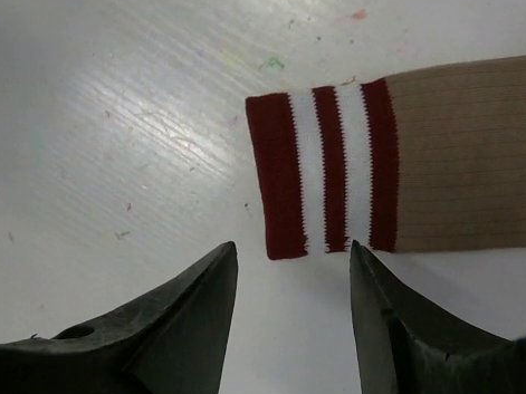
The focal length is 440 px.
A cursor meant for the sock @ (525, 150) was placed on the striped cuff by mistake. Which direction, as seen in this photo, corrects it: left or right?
Right
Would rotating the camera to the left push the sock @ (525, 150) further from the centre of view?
Yes
